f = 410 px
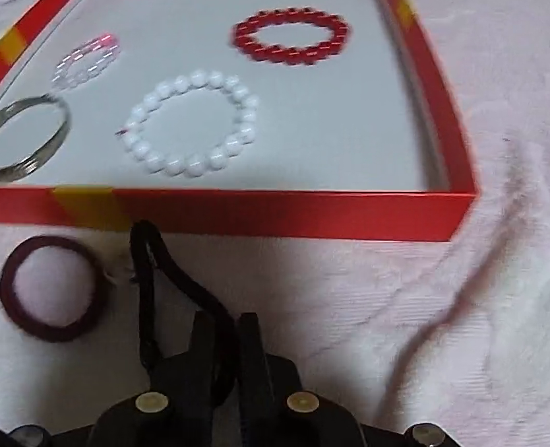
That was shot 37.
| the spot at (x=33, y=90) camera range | 21.7 centimeters |
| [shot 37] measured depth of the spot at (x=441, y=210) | 13.4 centimeters |
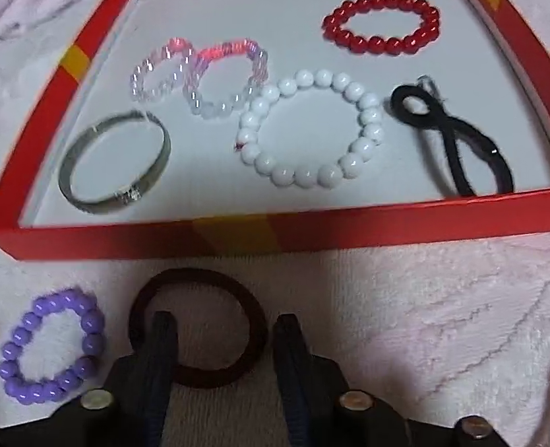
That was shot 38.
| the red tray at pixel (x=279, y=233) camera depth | 13.6 centimeters |
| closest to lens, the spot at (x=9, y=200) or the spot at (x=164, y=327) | the spot at (x=164, y=327) |
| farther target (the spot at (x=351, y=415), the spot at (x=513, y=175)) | the spot at (x=513, y=175) |
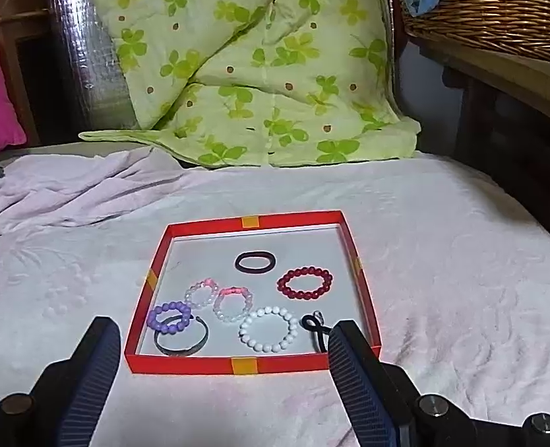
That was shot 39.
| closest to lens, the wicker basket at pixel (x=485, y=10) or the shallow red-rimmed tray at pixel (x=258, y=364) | the shallow red-rimmed tray |
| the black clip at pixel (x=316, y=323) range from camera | 44.6 centimeters |
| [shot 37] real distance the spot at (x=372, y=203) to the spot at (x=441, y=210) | 2.6 centimeters |
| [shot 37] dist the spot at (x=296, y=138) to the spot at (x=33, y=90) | 17.4 centimeters |
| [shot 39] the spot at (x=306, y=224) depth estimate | 61.7 centimeters |
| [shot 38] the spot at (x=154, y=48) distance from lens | 24.8 centimeters |
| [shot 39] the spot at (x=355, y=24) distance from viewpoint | 99.1 centimeters |
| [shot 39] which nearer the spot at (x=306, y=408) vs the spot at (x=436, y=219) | the spot at (x=306, y=408) |
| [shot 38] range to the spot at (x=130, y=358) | 9.4 centimeters |
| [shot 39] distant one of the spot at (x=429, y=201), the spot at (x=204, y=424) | the spot at (x=429, y=201) |
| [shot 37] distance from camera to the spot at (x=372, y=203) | 13.2 centimeters |
